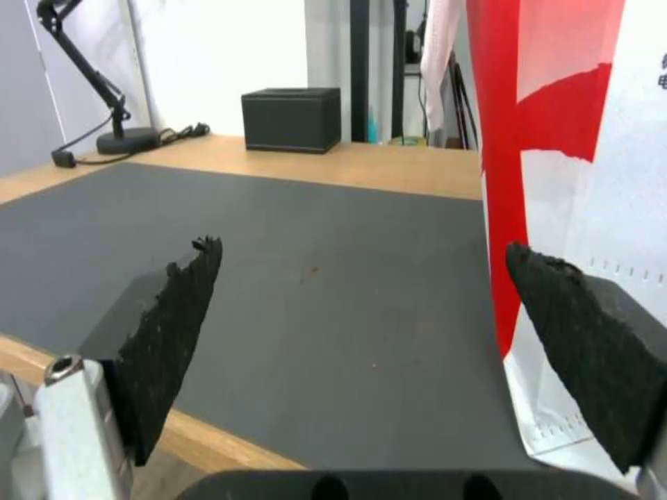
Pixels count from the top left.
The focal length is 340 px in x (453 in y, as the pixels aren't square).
> Let me know the depth of the black box.
Options: 65 inches | 30 inches | 13 inches
30 inches
> I'd like the real length of the black box, please.
Options: 14 inches | 9 inches
9 inches
> Give me the depth of the bag.
Options: 6 inches | 30 inches | 14 inches
6 inches
